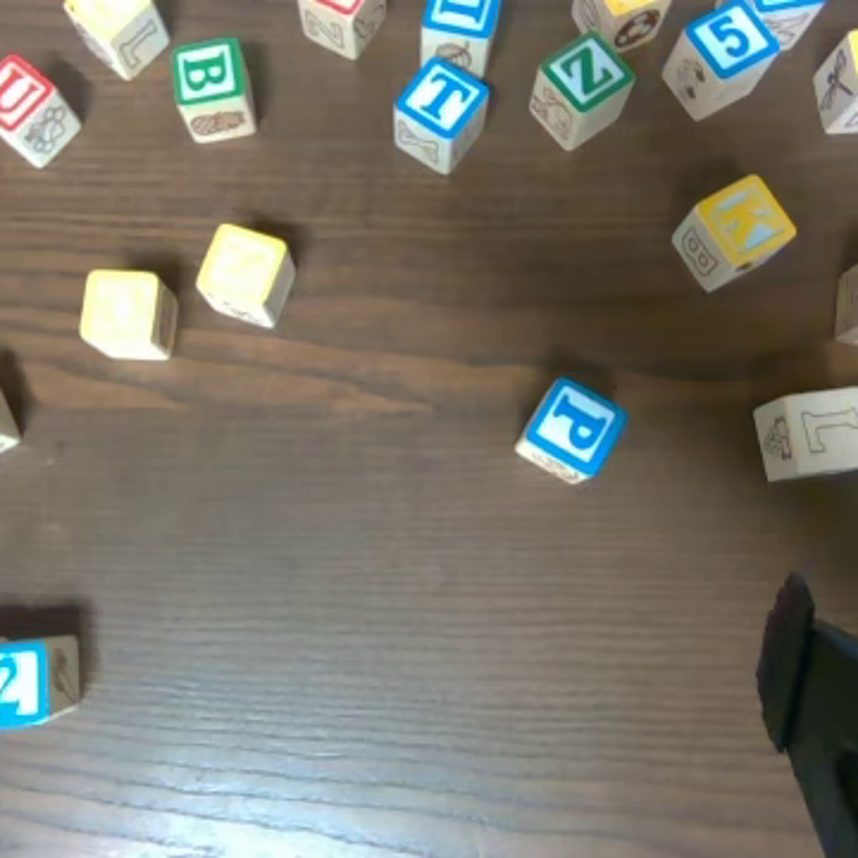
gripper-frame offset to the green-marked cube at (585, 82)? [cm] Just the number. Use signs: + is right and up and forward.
9.4, 6.8, 28.2
